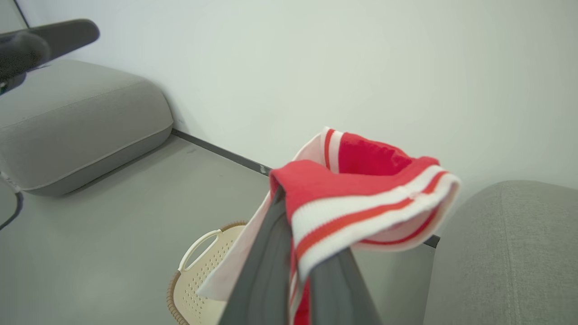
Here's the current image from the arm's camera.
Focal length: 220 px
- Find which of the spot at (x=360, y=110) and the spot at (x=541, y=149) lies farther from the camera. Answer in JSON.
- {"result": "spot at (x=360, y=110)"}
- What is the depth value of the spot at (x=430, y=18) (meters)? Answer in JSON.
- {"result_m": 0.37}
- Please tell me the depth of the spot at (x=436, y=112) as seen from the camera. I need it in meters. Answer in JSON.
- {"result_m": 0.43}
